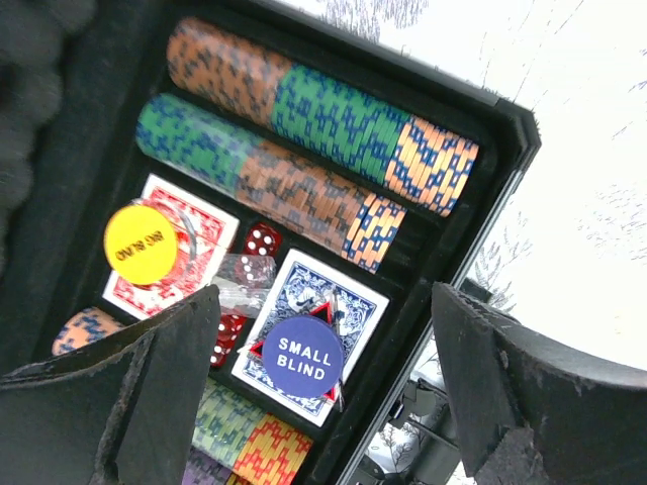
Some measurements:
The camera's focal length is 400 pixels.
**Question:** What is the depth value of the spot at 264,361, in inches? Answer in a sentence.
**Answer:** Along the camera's viewing axis, the spot at 264,361 is 8.9in out.

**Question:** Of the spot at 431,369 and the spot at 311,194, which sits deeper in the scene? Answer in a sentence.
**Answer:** In this photo, of the spot at 431,369 and the spot at 311,194, the more distant one is the spot at 431,369.

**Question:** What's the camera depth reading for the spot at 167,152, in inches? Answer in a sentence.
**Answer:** From the viewpoint of this photo, the spot at 167,152 is 8.8in away.

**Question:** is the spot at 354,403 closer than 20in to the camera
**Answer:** Yes

